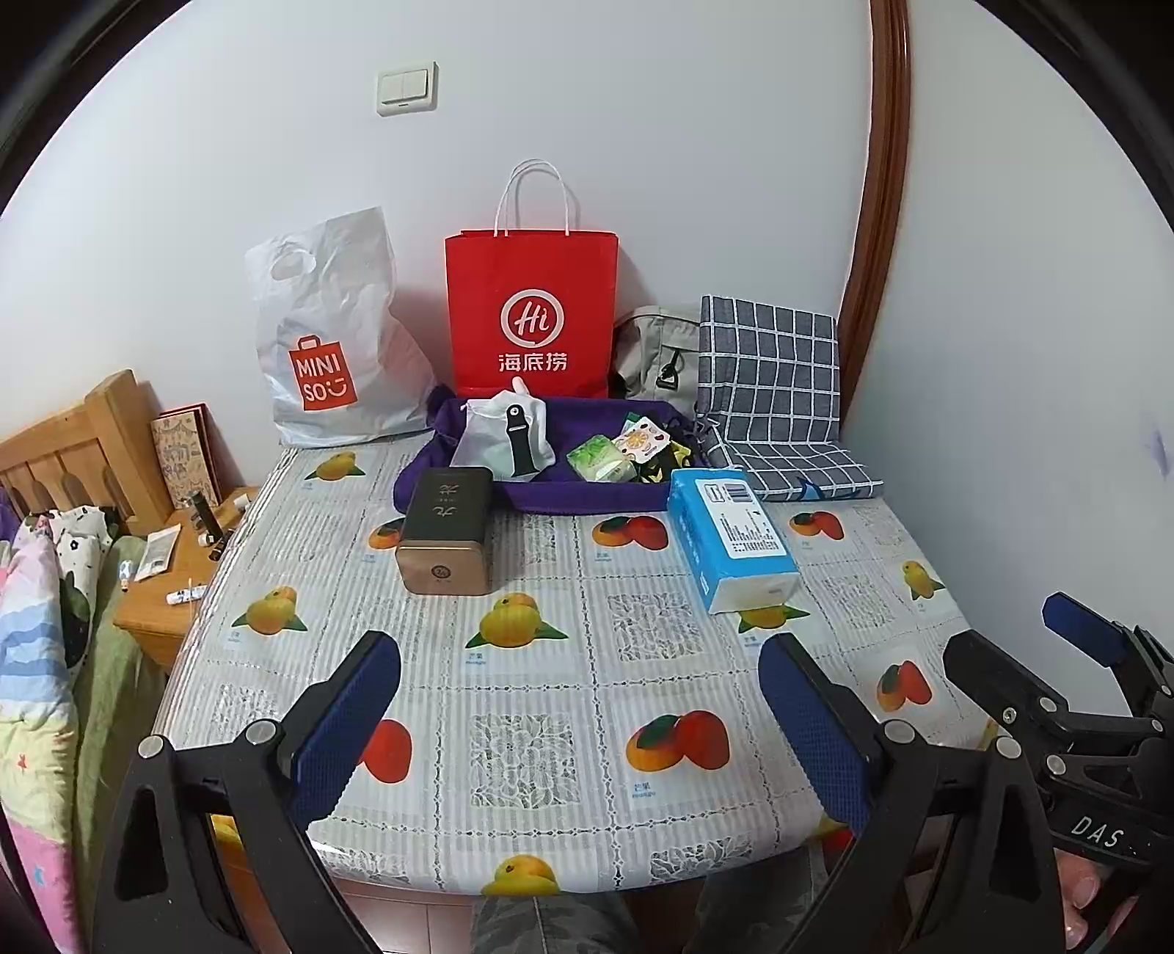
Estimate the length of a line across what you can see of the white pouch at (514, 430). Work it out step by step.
Real size ~ 10.3 cm
Opposite edges: (466, 418), (546, 438)
Apparent size = sqrt((546 - 466)**2 + (438 - 418)**2) = 82 px
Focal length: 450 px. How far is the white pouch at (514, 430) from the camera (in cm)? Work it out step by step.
Depth = focal length * real size / apparent size = 450 * 10.3 / 82 = 56.5 cm
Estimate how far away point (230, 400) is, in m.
0.662
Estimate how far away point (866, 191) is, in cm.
54.7
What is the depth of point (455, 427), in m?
0.610
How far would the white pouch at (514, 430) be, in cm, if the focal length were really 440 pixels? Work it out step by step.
Depth = focal length * real size / apparent size = 440 * 10.3 / 82 = 55.3 cm
